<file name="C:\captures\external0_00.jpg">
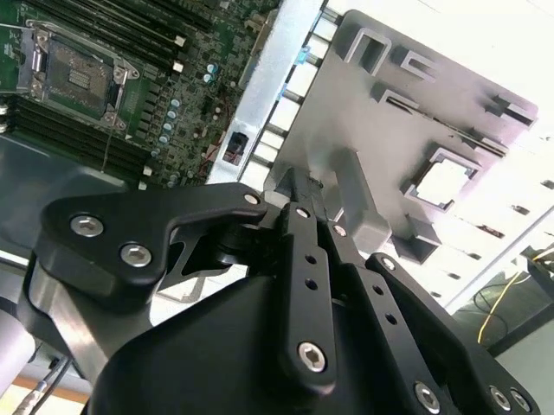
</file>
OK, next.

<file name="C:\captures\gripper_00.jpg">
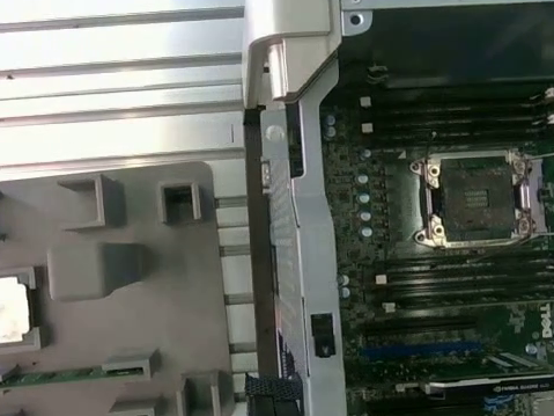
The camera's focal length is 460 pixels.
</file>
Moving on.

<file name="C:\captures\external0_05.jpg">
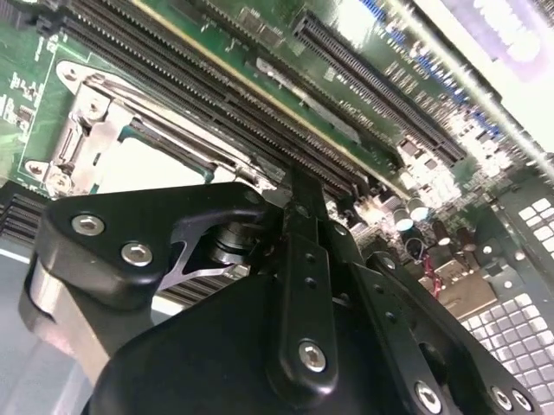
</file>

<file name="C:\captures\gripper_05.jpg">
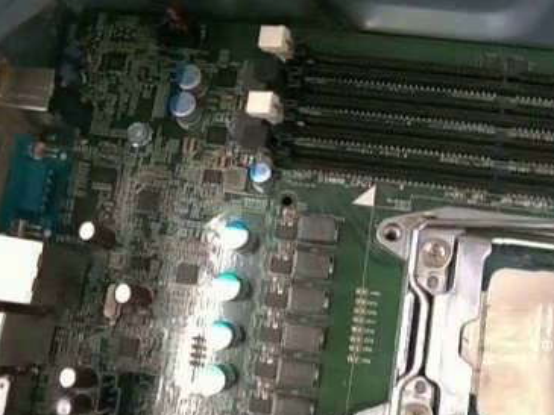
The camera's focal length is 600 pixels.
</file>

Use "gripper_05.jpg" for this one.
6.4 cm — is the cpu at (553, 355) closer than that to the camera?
No.
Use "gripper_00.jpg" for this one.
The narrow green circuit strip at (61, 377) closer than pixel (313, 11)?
No.
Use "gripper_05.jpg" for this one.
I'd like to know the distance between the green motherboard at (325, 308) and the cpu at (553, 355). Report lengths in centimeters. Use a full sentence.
A straight line from the green motherboard at (325, 308) to the cpu at (553, 355) would be 6.4 cm long.
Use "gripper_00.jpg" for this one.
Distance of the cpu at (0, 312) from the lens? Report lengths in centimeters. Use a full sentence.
Looking through the camera, the cpu at (0, 312) is about 33.1 cm away.
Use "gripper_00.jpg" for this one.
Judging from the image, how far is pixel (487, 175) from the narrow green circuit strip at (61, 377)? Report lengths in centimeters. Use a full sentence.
The distance of pixel (487, 175) from the narrow green circuit strip at (61, 377) is about 36.9 cm.
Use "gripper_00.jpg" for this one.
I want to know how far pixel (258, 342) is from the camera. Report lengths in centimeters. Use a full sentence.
The camera is separated from pixel (258, 342) by 35.5 cm.
